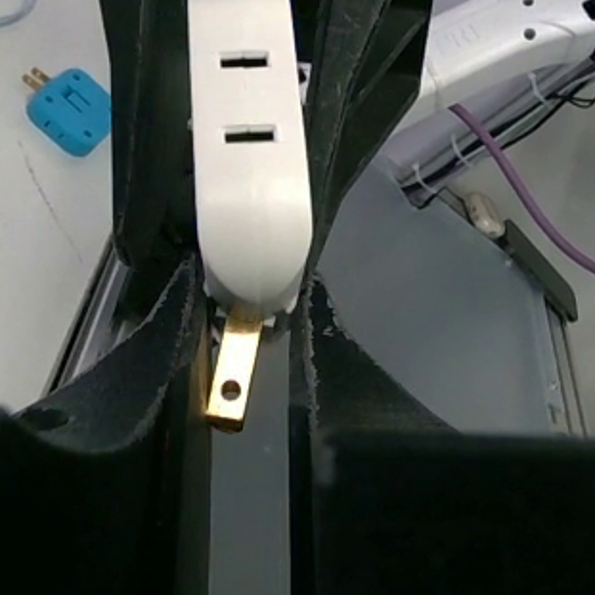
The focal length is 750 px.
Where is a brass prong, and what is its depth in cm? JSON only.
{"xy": [242, 333], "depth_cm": 11.1}
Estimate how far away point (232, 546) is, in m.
0.054
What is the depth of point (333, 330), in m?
0.108
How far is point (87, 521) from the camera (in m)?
0.041
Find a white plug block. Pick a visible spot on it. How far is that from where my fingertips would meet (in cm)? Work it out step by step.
Where the fingertips would meet: at (262, 283), depth ≈ 14.9 cm
White plug block: at (249, 150), depth ≈ 10.6 cm
Ahead = object depth − fingertip depth = 10.6 − 14.9 = -4.3 cm
Right of the fingertips ≈ 0.0 cm
Down from the fingertips ≈ -2.4 cm
Straight-line distance = √(ahead² + right² + down²) = √((-4.3)² + 0.0² + (-2.4)²) = 4.9 cm
